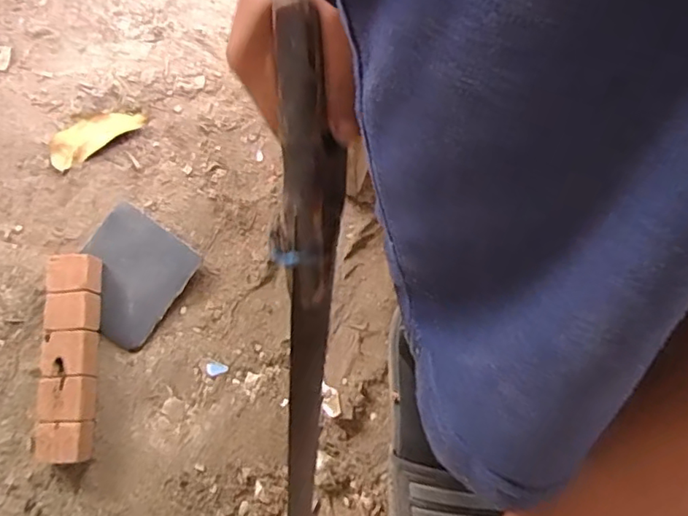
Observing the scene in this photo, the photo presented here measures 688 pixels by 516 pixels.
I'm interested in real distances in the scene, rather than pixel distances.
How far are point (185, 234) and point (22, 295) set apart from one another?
0.17 meters

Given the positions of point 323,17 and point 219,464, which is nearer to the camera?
point 323,17

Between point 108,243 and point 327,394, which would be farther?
point 108,243

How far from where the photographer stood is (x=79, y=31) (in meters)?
0.66

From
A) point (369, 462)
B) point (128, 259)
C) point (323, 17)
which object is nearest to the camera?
point (323, 17)

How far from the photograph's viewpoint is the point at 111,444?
0.53 m

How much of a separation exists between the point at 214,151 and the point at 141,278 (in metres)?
0.15

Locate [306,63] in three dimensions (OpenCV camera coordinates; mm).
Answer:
(-17, -86, 251)

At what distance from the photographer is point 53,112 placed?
2.034 ft

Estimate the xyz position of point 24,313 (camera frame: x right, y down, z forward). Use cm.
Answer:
(-31.4, 5.4, 56.2)

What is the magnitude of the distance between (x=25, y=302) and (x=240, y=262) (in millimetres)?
216

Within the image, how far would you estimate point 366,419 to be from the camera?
0.51 metres

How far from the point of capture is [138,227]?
0.58m

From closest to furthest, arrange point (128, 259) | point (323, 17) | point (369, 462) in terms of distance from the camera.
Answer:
point (323, 17) → point (369, 462) → point (128, 259)

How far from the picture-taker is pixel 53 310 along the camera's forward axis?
530mm

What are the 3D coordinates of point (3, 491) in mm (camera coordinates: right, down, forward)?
(-305, 209, 515)

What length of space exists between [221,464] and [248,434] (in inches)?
1.36

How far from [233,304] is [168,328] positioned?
0.216 ft

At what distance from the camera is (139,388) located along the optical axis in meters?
0.54

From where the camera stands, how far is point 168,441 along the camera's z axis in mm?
523

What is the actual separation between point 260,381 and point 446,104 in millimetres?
440

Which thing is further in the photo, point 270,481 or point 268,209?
point 268,209

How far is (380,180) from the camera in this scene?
0.635 feet
